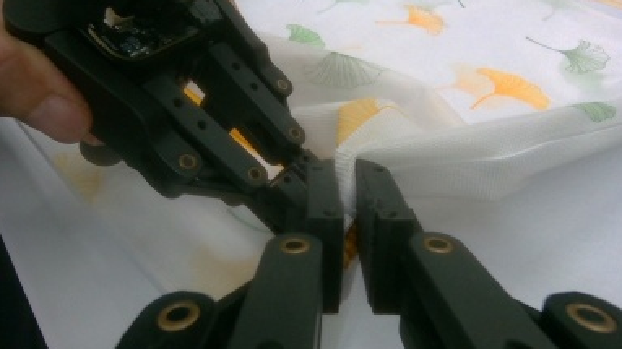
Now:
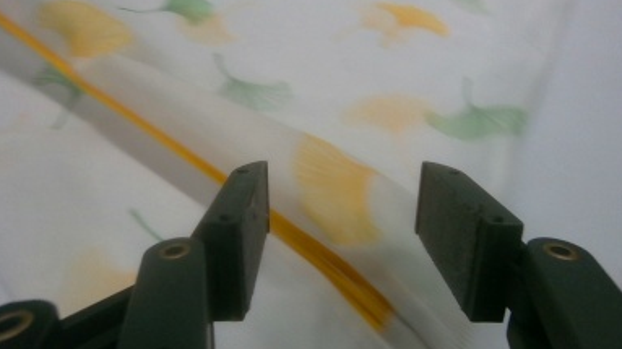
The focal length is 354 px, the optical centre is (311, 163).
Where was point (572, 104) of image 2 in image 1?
out of view
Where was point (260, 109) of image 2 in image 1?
hidden
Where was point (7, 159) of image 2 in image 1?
hidden
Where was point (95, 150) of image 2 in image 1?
hidden
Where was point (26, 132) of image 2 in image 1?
hidden
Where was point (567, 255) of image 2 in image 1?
on the gripper
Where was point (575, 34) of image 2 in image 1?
out of view
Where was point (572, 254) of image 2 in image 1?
on the gripper
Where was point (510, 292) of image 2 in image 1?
on the gripper
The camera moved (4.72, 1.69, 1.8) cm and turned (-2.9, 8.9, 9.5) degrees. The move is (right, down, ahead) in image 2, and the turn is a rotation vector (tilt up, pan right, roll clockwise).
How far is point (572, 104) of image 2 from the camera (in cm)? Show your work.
Match in image 1: out of view, so can't triangulate
Estimated depth ~ 22.3 cm
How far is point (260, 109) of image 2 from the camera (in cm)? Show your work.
Match in image 1: hidden, so can't triangulate
Estimated depth ~ 20.1 cm
